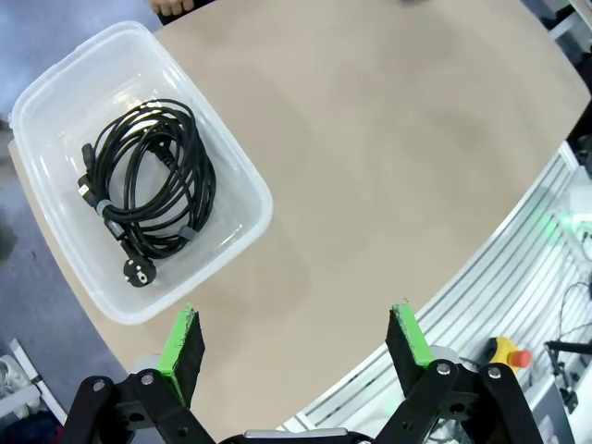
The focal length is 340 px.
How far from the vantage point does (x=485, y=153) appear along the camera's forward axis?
19.81 inches

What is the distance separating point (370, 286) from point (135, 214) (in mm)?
309

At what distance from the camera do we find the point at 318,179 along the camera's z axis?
17.88 inches

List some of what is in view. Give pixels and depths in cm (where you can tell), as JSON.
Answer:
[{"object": "clear plastic bin", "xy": [242, 232]}, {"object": "table", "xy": [388, 185], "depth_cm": 46.7}]

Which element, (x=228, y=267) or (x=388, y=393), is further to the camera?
(x=388, y=393)

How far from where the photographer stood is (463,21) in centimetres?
54.9

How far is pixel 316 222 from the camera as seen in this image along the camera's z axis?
44.6 cm

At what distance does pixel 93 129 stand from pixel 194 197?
0.199m

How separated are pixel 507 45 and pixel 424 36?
0.795 ft

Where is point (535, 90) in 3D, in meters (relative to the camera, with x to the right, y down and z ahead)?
(0.527, -0.303, 0.554)

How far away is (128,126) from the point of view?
371 millimetres

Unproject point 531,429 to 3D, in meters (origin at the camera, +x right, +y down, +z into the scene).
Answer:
(0.064, 0.054, 0.062)

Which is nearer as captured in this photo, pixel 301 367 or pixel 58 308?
pixel 301 367

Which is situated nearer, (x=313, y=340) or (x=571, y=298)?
(x=313, y=340)

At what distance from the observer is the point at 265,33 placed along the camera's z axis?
47.7 cm

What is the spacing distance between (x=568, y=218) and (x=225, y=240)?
2.805 ft

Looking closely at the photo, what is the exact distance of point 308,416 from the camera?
0.549m

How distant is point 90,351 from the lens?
113.7 centimetres
